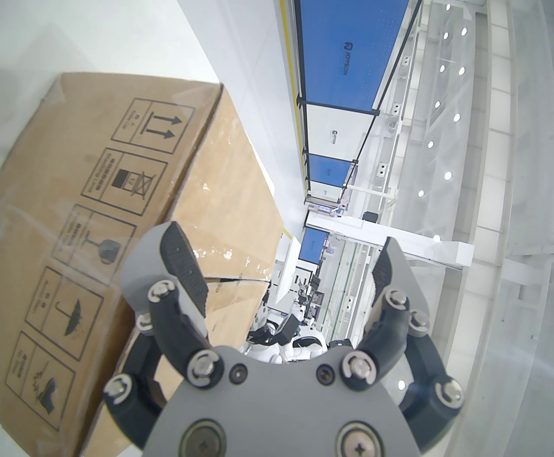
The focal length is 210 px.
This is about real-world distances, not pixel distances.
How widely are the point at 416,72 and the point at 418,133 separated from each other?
1782mm

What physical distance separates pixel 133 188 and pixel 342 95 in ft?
10.285

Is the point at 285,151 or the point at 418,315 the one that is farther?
the point at 285,151

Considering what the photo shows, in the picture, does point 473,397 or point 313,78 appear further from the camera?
point 473,397

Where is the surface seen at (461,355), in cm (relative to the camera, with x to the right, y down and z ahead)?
(352.3, 252.6, 380.2)

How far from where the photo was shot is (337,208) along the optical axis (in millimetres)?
6374

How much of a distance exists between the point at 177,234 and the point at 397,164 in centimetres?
703.0

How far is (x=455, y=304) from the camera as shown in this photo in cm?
410.3

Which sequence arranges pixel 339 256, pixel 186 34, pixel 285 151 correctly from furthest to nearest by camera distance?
pixel 339 256, pixel 285 151, pixel 186 34

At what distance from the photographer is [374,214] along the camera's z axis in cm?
616.2

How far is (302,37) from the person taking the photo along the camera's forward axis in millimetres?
2033

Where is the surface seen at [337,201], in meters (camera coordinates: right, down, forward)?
(1.630, -0.813, 6.107)

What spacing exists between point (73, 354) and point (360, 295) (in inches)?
280.10

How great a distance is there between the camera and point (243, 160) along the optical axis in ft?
0.559

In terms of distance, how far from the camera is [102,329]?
3.66 inches

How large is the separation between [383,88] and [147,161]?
3.042m

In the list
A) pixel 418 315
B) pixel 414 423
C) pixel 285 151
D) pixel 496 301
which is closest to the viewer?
pixel 414 423

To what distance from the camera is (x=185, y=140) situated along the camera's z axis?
0.375 feet

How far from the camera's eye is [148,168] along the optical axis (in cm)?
11.2

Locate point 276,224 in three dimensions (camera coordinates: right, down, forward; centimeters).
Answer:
(-0.9, -0.7, 34.0)

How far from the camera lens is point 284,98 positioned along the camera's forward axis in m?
2.460

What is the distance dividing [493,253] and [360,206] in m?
3.324

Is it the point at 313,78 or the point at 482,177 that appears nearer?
the point at 313,78
